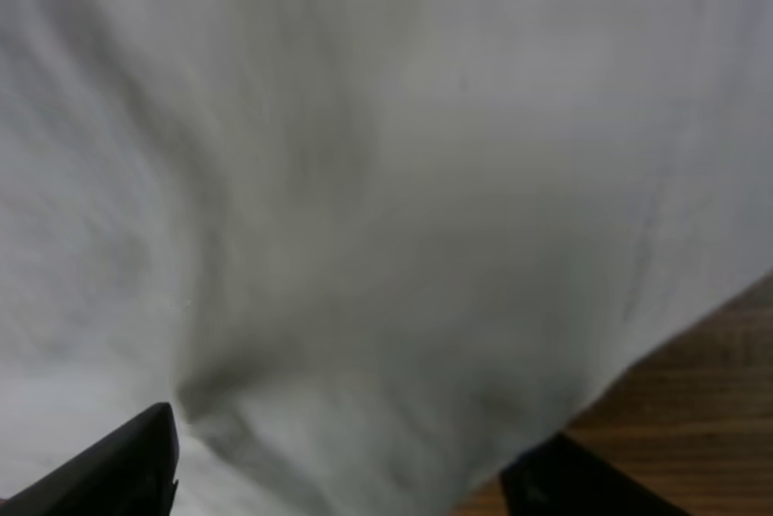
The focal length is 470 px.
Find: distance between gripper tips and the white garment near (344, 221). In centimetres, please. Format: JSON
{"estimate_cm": 4.6}
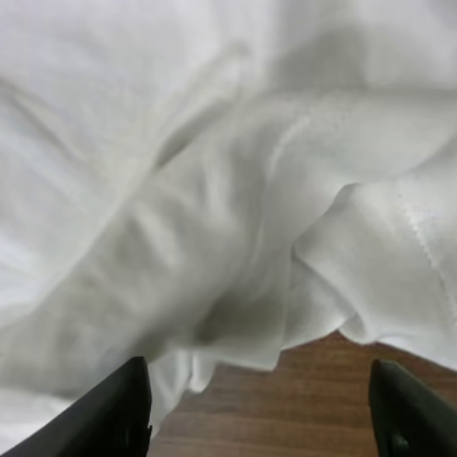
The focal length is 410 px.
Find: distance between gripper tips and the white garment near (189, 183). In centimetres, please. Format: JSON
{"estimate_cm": 7.0}
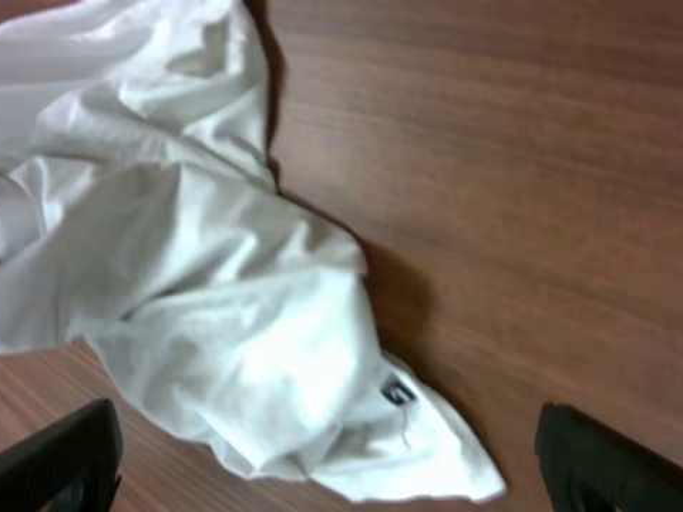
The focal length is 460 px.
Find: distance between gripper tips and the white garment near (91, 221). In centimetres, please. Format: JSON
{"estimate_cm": 24.9}
